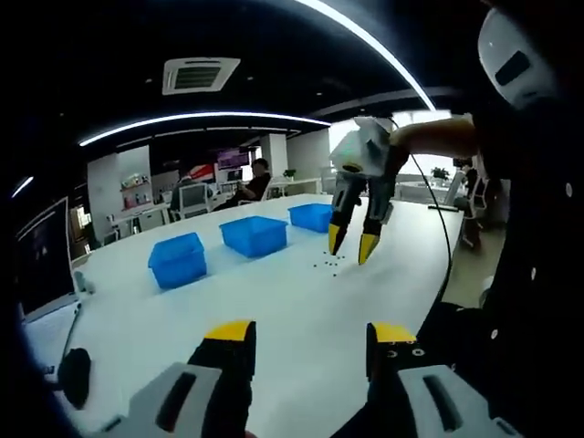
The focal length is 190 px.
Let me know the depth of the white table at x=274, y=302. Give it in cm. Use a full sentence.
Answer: The white table at x=274, y=302 has a depth from the camera of 25.3 cm.
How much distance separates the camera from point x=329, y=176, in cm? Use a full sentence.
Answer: The depth of point x=329, y=176 is 239.3 cm.
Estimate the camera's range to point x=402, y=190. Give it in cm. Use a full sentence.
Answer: Point x=402, y=190 sits 202.9 cm from the camera.
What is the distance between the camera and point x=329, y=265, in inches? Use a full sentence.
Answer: The camera sees point x=329, y=265 at a depth of 13.5 in.
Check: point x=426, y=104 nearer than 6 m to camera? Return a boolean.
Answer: true
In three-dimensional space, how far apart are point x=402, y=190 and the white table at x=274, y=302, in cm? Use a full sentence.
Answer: The Euclidean distance from point x=402, y=190 to the white table at x=274, y=302 measures 223.5 cm.
